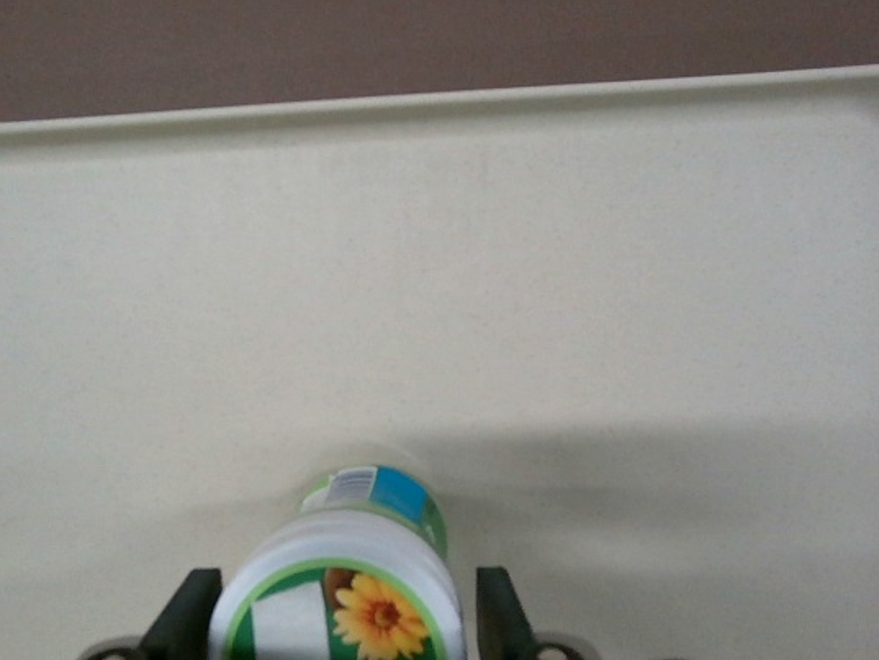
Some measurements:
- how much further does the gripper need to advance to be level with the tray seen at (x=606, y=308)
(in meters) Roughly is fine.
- 0.06 m.
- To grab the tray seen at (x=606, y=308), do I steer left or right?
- Right.
